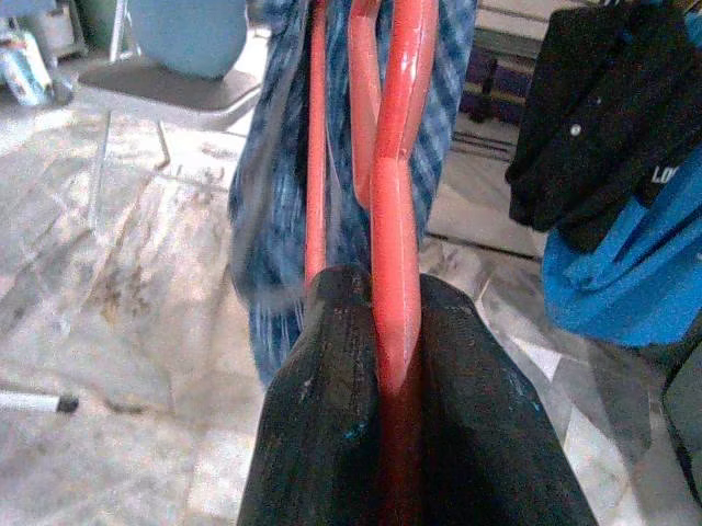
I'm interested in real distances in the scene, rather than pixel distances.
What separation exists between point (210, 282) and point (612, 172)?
3.003 feet

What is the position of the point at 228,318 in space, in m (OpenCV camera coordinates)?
(-0.304, 0.140, 1.060)

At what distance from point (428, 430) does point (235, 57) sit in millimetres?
1210

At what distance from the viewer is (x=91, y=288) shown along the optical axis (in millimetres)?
1056

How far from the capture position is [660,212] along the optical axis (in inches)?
31.36

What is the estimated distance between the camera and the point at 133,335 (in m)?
0.98

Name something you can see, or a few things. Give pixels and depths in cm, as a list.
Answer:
- pink bar (395, 164): 8.4 cm

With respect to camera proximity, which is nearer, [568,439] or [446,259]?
[568,439]

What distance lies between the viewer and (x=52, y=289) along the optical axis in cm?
103.5

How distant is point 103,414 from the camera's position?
0.85m

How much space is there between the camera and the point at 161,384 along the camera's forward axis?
2.985ft

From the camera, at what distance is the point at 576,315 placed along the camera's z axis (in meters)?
1.00

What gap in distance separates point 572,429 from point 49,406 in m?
1.07

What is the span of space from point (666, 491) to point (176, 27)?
1.49 meters

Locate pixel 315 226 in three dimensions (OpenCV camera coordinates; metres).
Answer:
(-0.013, -0.010, 0.136)

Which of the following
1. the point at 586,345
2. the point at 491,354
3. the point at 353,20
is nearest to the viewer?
the point at 491,354

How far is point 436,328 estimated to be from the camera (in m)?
0.07

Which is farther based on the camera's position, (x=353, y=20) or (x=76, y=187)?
(x=76, y=187)
